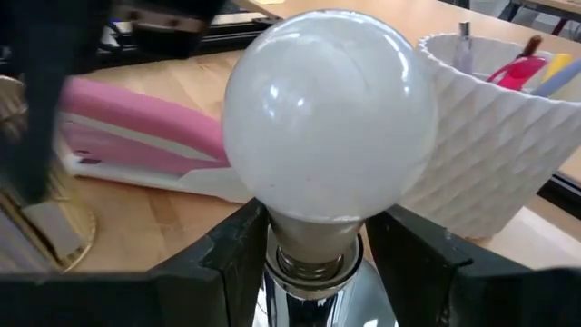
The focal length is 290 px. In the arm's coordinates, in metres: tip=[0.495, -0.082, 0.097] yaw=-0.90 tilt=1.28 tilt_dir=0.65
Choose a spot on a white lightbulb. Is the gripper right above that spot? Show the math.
White lightbulb: at (331, 119)
Going straight down, the gripper lands at: (298, 325)
Offset right in the picture ≈ -0.007 m (measured in the arm's xy plane; from this camera angle, the point appears right of the landing spot)
Offset up in the picture ≈ -0.026 m (measured in the arm's xy plane; from this camera angle, the point appears above the landing spot)
Picture right, in the arm's axes = (cos(yaw), sin(yaw)) = (cos(-0.90), sin(-0.90)) = (0.622, -0.783)
Picture up, in the arm's axes = (-sin(yaw), cos(yaw)) = (0.783, 0.622)
Move = offset right × picture right + offset up × picture up = -0.007 × (0.622, -0.783) + (-0.026) × (0.783, 0.622) = (-0.025, -0.011) m
Target = tip + move = (0.495, -0.082) + (-0.025, -0.011) = (0.470, -0.093) m
Distance to move = √((-0.025)² + (-0.011)²) = 0.027 m
Lined up (within 0.02 m)? 0.027 ≥ 0.02, so no
